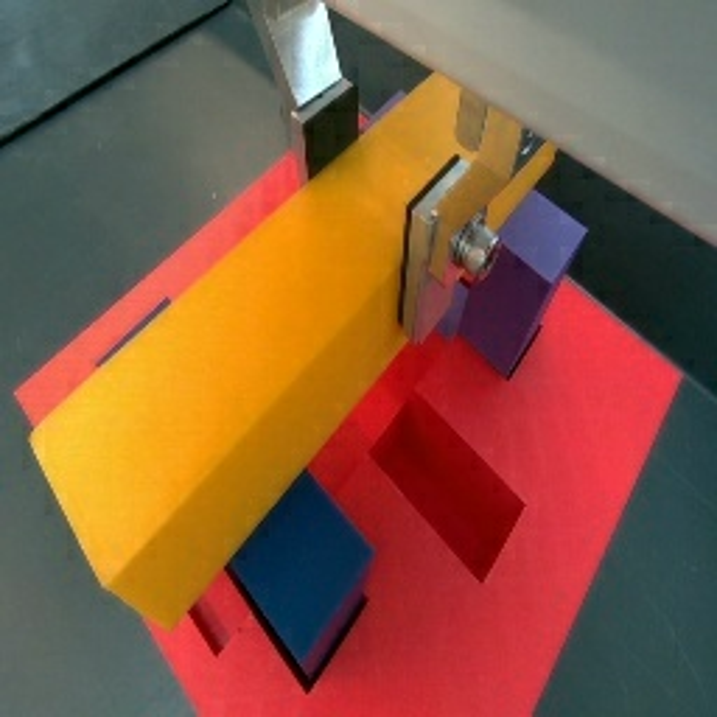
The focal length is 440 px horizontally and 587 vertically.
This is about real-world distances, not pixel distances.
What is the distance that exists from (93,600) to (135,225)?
0.193m

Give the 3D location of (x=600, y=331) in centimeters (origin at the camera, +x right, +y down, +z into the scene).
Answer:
(12.9, -1.0, 22.4)

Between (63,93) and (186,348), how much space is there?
36.3cm

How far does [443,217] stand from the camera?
0.104 metres

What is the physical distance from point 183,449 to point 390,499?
10.9 cm

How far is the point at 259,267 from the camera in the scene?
0.118m

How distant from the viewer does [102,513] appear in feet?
0.296

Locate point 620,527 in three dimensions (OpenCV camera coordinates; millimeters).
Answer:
(150, 71, 240)

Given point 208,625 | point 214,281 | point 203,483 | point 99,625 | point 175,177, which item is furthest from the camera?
point 175,177

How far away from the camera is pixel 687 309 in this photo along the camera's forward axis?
0.867ft

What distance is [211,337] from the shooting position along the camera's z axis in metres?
0.108

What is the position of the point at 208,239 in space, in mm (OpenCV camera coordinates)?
(-79, -50, 242)

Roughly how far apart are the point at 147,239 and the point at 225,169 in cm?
7.4

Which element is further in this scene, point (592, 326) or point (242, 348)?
point (592, 326)

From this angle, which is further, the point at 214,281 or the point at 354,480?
the point at 354,480

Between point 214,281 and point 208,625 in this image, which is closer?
point 214,281

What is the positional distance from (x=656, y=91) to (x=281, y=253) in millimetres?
89

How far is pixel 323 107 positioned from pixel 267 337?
0.055m

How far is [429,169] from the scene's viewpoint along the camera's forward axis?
0.441 feet

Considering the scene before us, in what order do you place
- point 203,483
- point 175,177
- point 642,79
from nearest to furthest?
point 642,79, point 203,483, point 175,177

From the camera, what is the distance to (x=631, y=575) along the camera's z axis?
230 millimetres

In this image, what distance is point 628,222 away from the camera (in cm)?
26.6

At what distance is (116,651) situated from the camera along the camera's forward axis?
209 millimetres
